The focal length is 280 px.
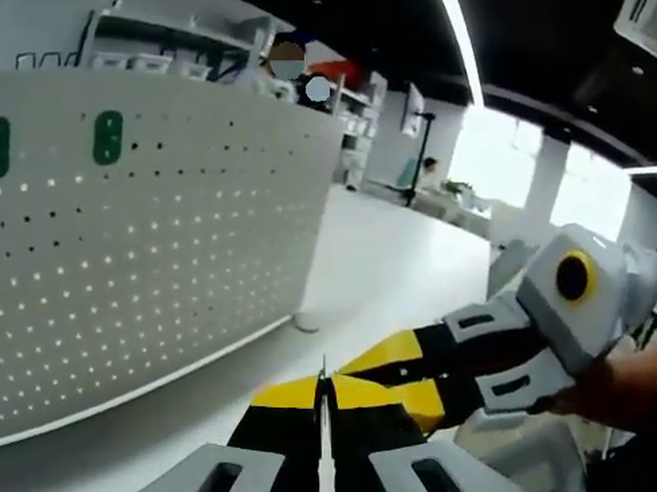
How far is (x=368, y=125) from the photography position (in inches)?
173.50

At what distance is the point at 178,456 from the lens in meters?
0.225

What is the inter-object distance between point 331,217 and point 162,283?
3.346 feet

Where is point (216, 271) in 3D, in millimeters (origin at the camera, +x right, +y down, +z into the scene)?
(-138, 32, 332)

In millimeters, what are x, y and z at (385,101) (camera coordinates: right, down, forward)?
(1097, -2734, 4842)

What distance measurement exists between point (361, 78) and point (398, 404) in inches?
193.50

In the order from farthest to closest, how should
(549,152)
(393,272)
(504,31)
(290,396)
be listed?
1. (549,152)
2. (504,31)
3. (393,272)
4. (290,396)

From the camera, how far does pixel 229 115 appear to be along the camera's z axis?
257mm

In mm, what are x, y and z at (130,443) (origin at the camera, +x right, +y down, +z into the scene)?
(-227, 231, 210)

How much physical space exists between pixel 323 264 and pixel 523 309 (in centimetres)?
65.7

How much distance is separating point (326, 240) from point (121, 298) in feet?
2.545

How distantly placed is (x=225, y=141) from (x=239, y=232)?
4.60 inches

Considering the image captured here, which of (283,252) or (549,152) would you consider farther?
(549,152)

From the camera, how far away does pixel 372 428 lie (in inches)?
2.55

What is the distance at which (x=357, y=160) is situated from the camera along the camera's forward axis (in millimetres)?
4311

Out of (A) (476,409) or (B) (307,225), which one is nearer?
(A) (476,409)

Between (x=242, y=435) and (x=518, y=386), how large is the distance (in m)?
0.132

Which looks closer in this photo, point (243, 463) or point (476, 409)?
point (243, 463)

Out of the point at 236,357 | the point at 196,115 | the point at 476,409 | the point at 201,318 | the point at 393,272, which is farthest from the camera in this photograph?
the point at 393,272

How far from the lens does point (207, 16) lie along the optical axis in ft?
6.322

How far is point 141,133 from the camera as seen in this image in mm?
190

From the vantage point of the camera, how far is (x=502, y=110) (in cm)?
417.2

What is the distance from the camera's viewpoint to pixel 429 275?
90.5cm
